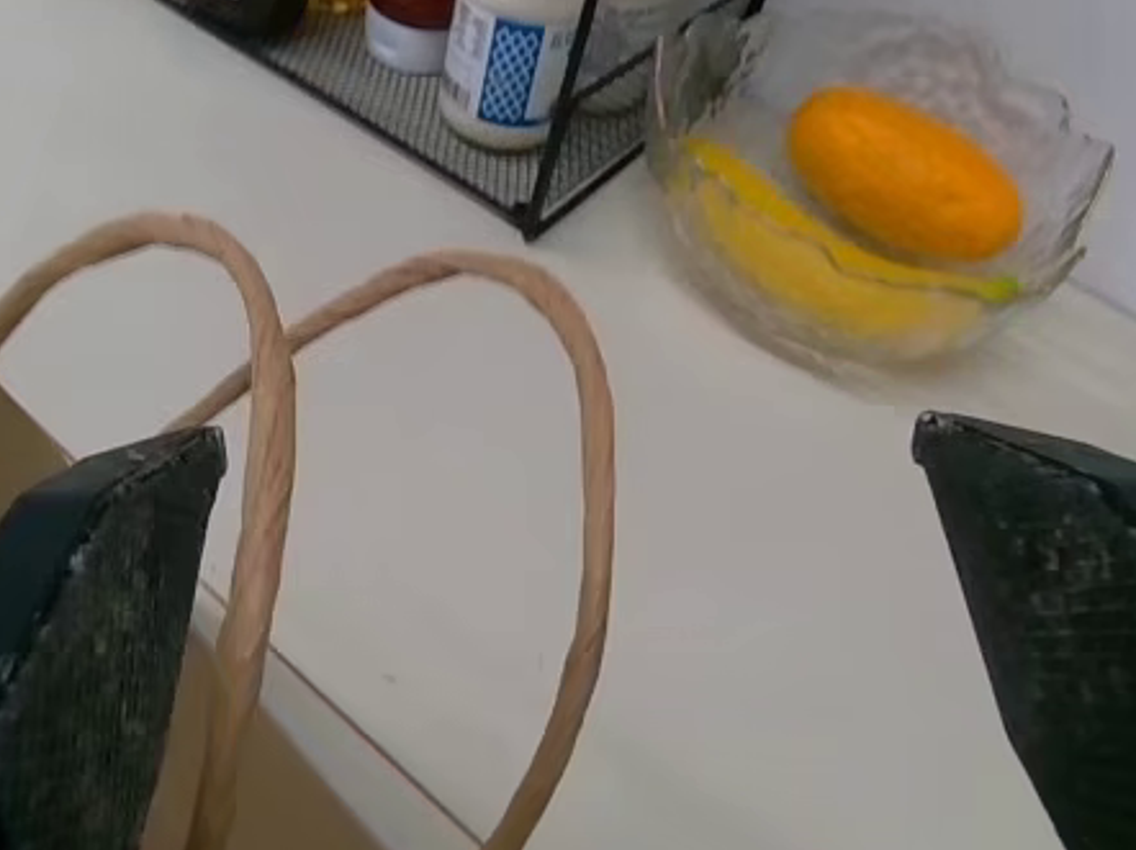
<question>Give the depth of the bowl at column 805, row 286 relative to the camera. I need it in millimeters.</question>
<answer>400mm</answer>
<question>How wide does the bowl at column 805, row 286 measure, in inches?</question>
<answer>7.4in</answer>
